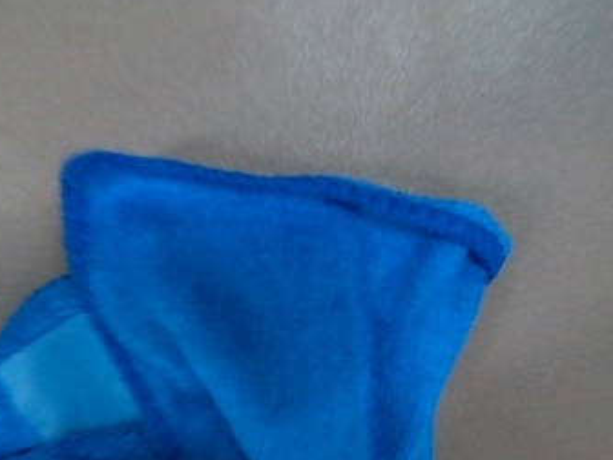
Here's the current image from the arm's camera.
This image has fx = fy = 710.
From the camera, how far is the spot at <155, 179>? Answer in centimeters. A rough figure will do.

16 cm

Give an estimate of the distance between the rag seen at <265, 393> and the spot at <464, 212>. Answer in centimeters. A rough figure will do.

6 cm

Need depth of the rag seen at <265, 393> from the camera. Answer in centimeters. A rough figure will do.

16 cm

Need depth of the spot at <544, 123> from the camera. Answer in centimeters. A rough figure will do.

17 cm

how far away is the spot at <331, 313> from the camera in this shot
Answer in centimeters. A rough figure will do.

16 cm

